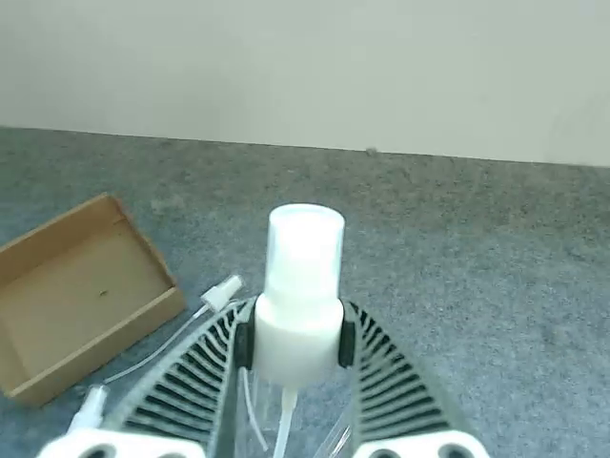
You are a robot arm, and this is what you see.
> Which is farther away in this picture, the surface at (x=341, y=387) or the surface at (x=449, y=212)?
surface at (x=449, y=212)
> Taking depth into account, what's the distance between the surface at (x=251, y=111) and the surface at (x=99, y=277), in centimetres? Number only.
24.2
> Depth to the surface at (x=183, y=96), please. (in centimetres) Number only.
48.9
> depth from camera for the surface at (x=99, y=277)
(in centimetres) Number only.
44.4
